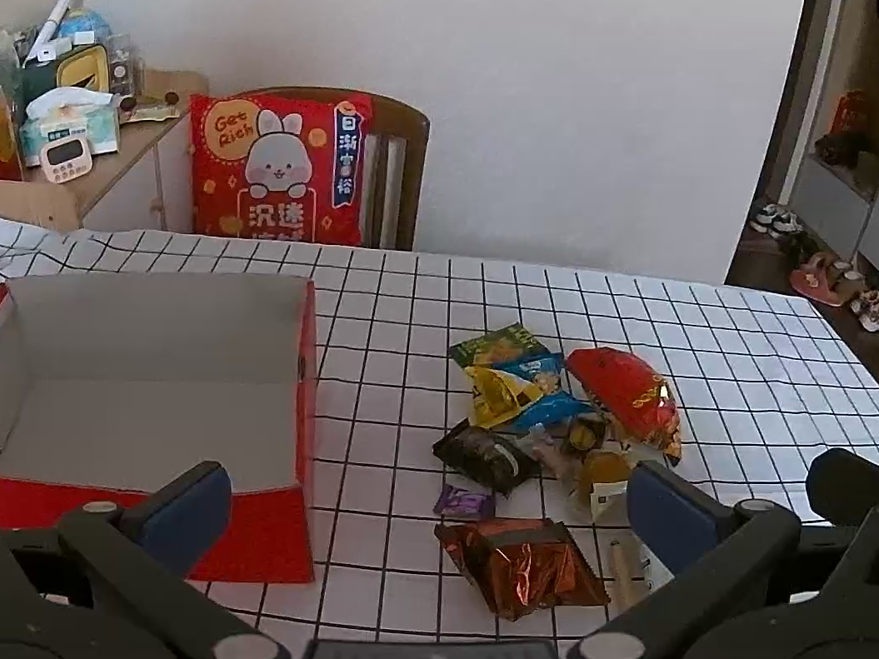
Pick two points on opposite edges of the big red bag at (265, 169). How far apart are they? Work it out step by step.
Physical size: about 33.1 cm
Edge pixels: (192, 169), (362, 169)
Size in the image = 362 - 192 = 170 px
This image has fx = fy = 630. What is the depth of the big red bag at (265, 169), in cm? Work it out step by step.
Depth = focal length * physical size / size in the image = 630 * 33.1 / 170 = 122.7 cm
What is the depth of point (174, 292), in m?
0.470
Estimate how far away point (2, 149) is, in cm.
67.4
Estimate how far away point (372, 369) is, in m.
0.557
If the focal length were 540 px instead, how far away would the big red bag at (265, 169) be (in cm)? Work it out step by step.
Depth = focal length * physical size / size in the image = 540 * 33.1 / 170 = 105.1 cm
